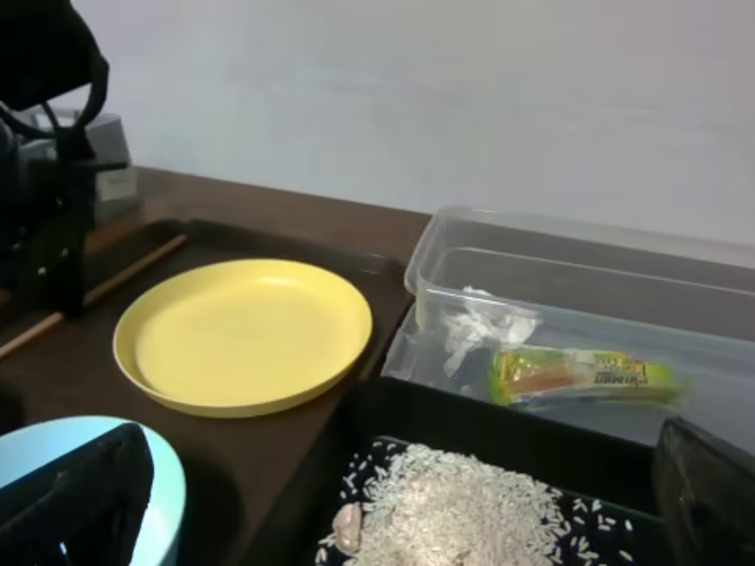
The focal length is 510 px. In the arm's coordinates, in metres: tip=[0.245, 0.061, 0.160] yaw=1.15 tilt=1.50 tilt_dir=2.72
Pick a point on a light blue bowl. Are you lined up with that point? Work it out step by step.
Light blue bowl: at (16, 453)
Where the gripper would land if lowered vertically: below the picture
Offset right in the picture ~ -0.177 m
Offset up in the picture ~ 0.106 m
Picture right, in the arm's axes = (cos(yaw), sin(yaw)) = (cos(1.15), sin(1.15)) = (0.408, 0.913)
Picture up, in the arm's axes = (-sin(yaw), cos(yaw)) = (-0.913, 0.408)
Move = offset right * picture right + offset up * picture up = -0.177 * (0.408, 0.913) + 0.106 * (-0.913, 0.408) = (-0.169, -0.118) m
Goal = tip + move = (0.245, 0.061) + (-0.169, -0.118) = (0.076, -0.057) m
Length of the move = sqrt((-0.169)**2 + (-0.118)**2) = 0.206 m
Lined up (within 0.02 m)? 0.206 >= 0.02, so no
